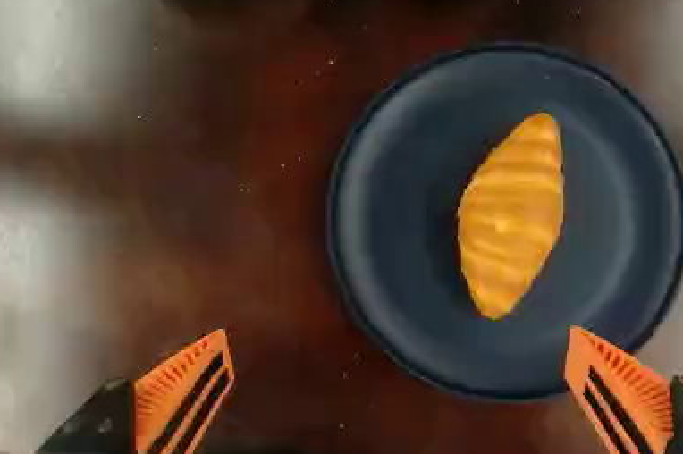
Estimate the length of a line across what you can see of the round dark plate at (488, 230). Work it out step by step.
Physical span ~ 25.8 cm
Edges: (351, 311), (659, 130)
Span in the image = sqrt((659 - 351)**2 + (311 - 130)**2) = 357 px
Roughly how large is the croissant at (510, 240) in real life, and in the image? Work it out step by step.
Physical span ~ 12.0 cm
Edges: (510, 133), (510, 310)
Span in the image = 310 - 133 = 177 px
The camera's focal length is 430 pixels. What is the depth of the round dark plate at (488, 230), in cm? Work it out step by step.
Depth = focal length * physical span / span in the image = 430 * 25.8 / 357 = 31.1 cm
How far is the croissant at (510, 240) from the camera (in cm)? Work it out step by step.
Depth = focal length * physical span / span in the image = 430 * 12.0 / 177 = 29.2 cm
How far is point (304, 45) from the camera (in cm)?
33.2
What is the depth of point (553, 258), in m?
0.312
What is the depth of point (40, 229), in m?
0.325
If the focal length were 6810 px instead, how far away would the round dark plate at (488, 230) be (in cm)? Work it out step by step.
Depth = focal length * physical span / span in the image = 6810 * 25.8 / 357 = 492.2 cm
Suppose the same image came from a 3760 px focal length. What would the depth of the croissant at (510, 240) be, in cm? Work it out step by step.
Depth = focal length * physical span / span in the image = 3760 * 12.0 / 177 = 254.9 cm
